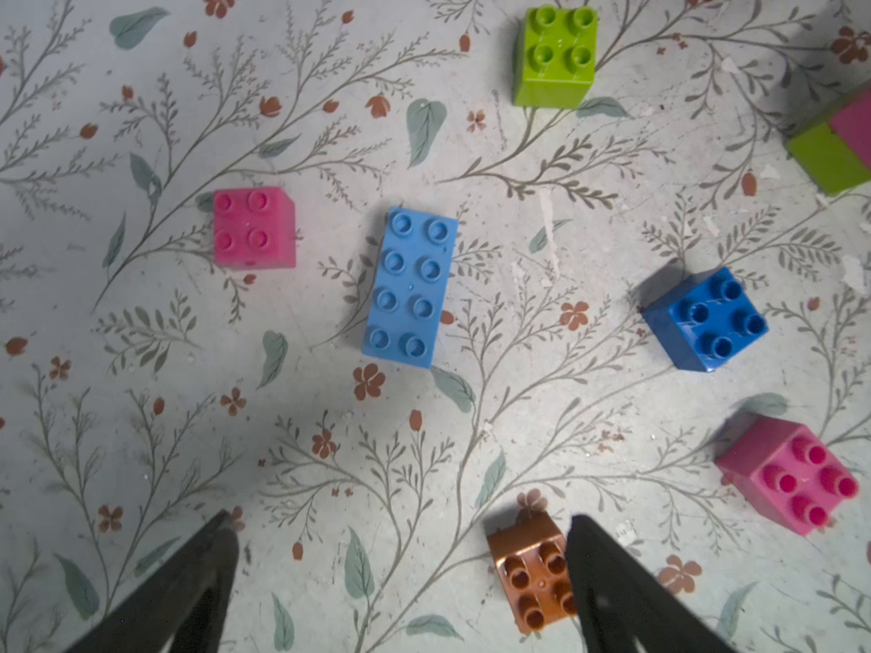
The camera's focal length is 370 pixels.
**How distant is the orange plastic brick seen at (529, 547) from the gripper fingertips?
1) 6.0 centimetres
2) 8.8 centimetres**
2

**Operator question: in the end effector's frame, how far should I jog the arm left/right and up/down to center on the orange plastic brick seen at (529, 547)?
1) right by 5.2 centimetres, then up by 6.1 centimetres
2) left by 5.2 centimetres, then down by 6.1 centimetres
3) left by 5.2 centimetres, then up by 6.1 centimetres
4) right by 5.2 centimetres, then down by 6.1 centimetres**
4

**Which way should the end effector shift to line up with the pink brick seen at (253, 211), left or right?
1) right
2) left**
2

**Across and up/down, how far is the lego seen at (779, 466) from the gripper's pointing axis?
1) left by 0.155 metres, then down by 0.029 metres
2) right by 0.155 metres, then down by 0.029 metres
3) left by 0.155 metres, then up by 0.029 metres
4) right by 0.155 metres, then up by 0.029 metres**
2

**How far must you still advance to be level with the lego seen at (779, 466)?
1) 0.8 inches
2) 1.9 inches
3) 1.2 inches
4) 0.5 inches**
2

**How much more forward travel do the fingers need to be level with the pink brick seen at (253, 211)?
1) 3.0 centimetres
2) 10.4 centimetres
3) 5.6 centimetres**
2

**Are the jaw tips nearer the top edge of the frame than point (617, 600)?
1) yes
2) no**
1

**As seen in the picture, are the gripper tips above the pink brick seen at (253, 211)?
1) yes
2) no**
2

